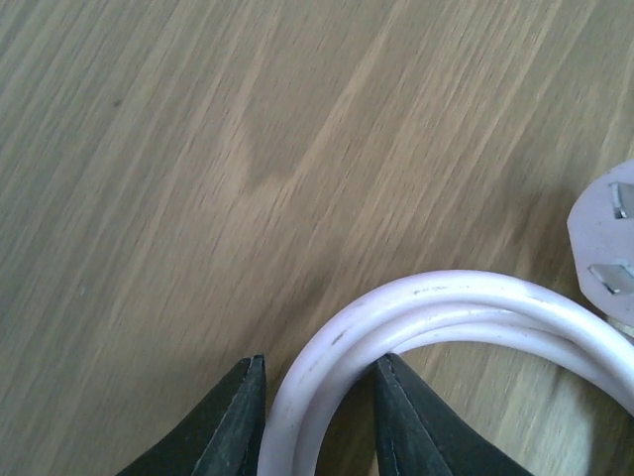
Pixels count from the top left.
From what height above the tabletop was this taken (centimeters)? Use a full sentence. The lens's height over the tabletop is 10.3 cm.
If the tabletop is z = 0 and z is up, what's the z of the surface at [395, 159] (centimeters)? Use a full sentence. Relative to the tabletop, the height of the surface at [395, 159] is 0.0 cm.
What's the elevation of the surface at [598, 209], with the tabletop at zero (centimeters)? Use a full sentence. The surface at [598, 209] is 1.6 cm above the tabletop.
